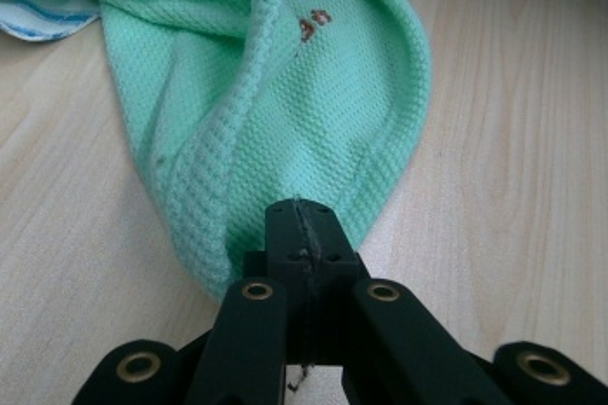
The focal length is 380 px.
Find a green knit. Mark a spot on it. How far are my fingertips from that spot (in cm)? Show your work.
Where the fingertips would meet: pixel (295, 232), depth ≈ 11.4 cm
Green knit: pixel (274, 87), depth ≈ 12.2 cm
Forward = object depth − fingertip depth = 12.2 − 11.4 = 0.8 cm
Right of the fingertips ≈ -0.6 cm
Down from the fingertips ≈ -4.7 cm
Straight-line distance = √(forward² + right² + down²) = √(0.8² + (-0.6)² + (-4.7)²) = 4.8 cm
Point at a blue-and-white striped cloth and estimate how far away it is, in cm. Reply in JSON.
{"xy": [40, 21], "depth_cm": 12.7}
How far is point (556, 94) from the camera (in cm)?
16.7
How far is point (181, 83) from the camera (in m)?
0.110
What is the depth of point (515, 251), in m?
0.132
